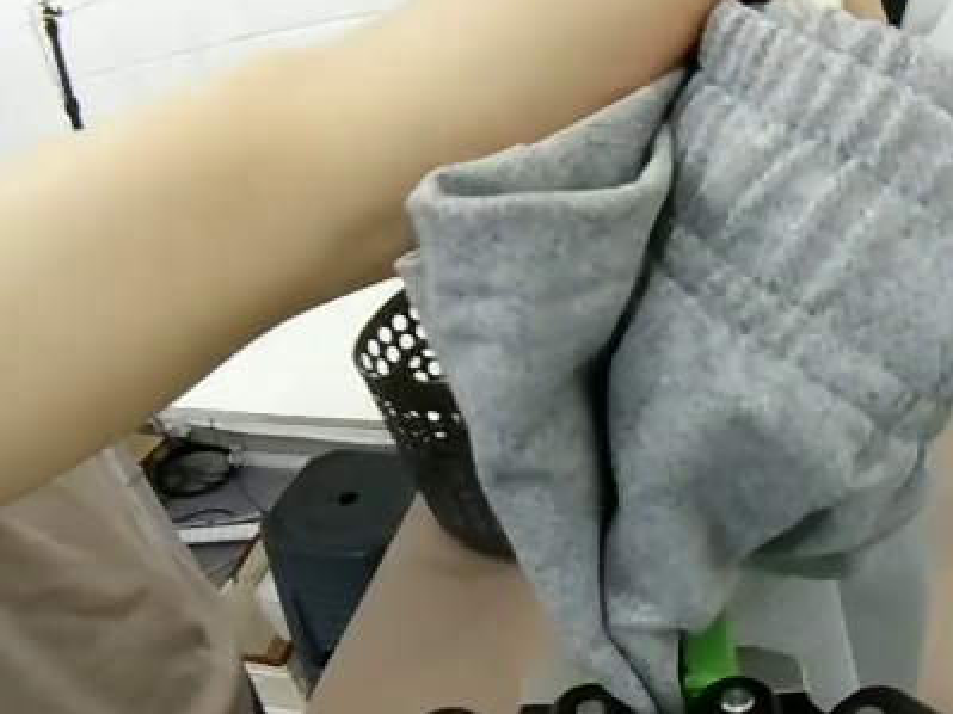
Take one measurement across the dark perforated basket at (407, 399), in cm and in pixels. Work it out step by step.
Real span ≈ 22.6 cm
Edge pixels: (375, 317), (486, 552)
Span in pixels = √((486 - 375)² + (552 - 317)²) = 260 px
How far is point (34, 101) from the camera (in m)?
1.890
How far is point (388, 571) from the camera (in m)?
0.733
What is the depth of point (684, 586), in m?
0.117
